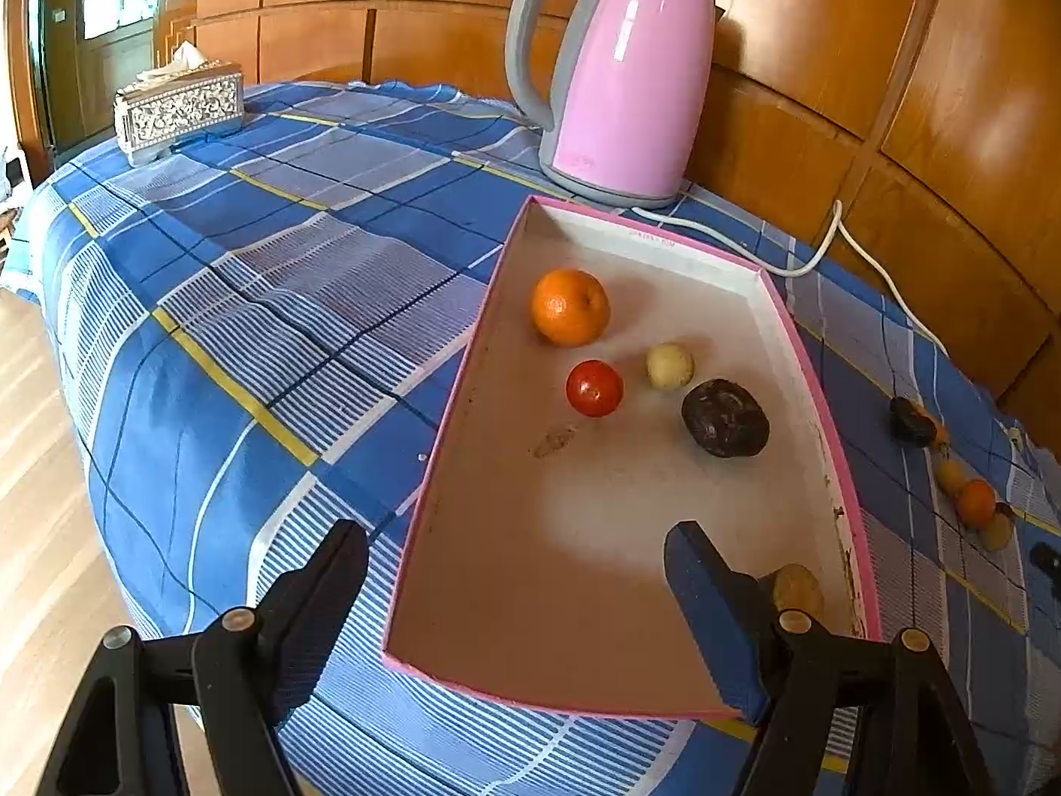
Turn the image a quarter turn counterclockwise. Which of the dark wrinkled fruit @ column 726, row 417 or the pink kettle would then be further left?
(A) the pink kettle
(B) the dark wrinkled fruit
A
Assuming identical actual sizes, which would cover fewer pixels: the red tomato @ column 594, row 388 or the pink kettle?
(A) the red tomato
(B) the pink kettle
B
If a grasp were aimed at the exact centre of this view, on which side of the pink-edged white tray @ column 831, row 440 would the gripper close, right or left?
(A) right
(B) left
B
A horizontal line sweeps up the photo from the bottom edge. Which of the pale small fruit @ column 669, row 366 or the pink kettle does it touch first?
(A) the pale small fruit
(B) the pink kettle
A
